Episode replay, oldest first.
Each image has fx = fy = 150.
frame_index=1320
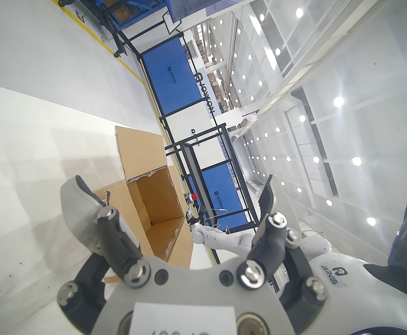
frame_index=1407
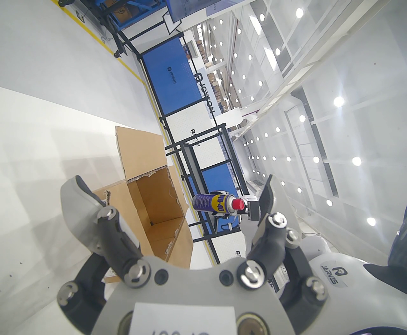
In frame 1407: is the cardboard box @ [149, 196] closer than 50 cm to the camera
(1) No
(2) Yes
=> 1
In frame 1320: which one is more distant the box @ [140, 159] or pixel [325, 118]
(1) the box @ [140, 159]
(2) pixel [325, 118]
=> 2
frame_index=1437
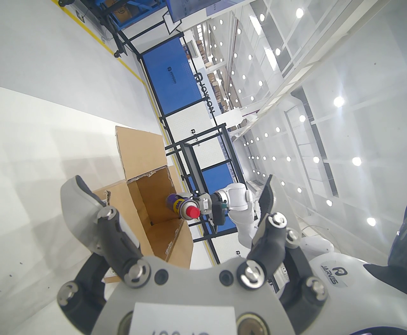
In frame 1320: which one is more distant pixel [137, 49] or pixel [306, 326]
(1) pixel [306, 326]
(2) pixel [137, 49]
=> 2
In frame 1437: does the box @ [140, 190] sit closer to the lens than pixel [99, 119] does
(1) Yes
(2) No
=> 2
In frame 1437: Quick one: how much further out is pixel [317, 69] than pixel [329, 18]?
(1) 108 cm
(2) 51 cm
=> 1
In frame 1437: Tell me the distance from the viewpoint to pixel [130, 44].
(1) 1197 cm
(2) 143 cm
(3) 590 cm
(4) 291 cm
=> 4
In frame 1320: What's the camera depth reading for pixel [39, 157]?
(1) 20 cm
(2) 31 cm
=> 2
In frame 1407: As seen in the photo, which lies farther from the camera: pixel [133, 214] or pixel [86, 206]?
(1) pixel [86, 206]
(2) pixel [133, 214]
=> 2
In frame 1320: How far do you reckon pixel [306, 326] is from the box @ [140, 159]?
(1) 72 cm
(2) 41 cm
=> 2
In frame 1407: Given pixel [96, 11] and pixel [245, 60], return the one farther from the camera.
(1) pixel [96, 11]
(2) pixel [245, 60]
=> 2
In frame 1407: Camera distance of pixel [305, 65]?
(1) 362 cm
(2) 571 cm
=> 1
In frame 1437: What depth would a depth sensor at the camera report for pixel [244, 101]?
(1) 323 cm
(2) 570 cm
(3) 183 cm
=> 2
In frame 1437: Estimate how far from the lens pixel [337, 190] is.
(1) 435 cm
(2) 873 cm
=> 1
